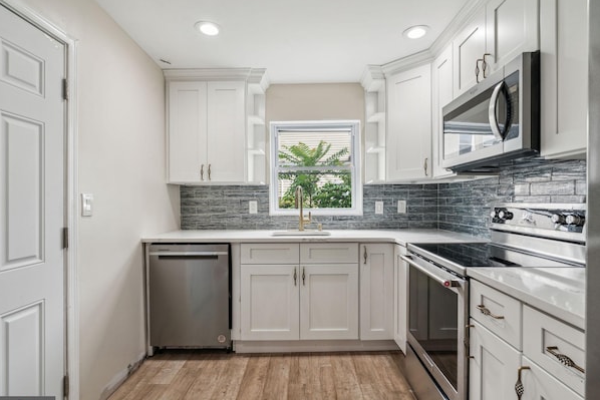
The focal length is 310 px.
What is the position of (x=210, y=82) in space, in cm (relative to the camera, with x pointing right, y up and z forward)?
(-79, 103, 274)

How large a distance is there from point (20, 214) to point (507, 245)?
2490 mm

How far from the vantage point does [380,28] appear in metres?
2.09

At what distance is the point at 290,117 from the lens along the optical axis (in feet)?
9.98

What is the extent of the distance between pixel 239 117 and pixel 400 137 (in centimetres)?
140

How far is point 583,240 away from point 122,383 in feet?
8.92

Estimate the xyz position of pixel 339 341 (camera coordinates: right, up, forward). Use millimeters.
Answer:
(320, -1133, 2434)

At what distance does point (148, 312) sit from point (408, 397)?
194 centimetres

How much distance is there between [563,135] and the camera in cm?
115

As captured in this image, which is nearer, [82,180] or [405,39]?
[82,180]

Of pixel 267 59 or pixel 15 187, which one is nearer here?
pixel 15 187

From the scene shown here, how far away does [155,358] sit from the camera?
2.36 meters

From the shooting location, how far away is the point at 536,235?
1.58m

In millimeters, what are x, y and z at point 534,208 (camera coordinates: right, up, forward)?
(1266, -43, 1628)

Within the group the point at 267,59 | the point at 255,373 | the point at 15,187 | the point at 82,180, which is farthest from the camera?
the point at 267,59

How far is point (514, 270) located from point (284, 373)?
1629 mm

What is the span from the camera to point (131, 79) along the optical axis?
224 centimetres

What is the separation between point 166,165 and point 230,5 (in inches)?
57.8

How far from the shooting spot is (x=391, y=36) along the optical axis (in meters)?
2.19

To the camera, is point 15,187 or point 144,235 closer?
point 15,187

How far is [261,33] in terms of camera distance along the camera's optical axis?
7.06 feet

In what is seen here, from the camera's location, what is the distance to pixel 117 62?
206cm

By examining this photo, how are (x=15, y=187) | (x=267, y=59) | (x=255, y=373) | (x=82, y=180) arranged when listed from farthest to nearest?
1. (x=267, y=59)
2. (x=255, y=373)
3. (x=82, y=180)
4. (x=15, y=187)
